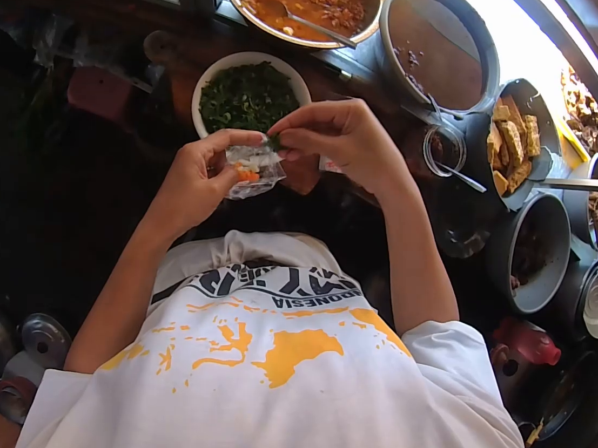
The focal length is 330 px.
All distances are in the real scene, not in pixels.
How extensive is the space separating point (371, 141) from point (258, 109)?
0.208 meters

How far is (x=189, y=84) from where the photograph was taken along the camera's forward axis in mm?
444

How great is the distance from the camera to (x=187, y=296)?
0.865 feet

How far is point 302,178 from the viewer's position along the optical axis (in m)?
0.492

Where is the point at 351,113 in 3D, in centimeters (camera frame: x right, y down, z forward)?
(4.9, -9.8, 28.6)

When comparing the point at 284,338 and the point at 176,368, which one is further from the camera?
the point at 284,338

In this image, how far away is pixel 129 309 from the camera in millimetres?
273

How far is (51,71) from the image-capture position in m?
0.998

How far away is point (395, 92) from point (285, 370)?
1.493ft

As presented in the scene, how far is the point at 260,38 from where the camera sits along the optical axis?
476 mm

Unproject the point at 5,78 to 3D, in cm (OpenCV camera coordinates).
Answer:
(-136.9, -69.8, 99.9)

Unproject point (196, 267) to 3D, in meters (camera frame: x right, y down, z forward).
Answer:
(-0.127, 0.055, 0.398)

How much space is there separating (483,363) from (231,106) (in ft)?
1.424

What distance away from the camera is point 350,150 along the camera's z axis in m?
0.288

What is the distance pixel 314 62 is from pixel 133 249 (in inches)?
15.20

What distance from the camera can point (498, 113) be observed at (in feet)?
1.623

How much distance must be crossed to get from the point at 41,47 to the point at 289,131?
101.8 centimetres

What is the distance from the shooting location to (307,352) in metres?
0.217

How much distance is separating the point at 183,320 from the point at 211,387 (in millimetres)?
63
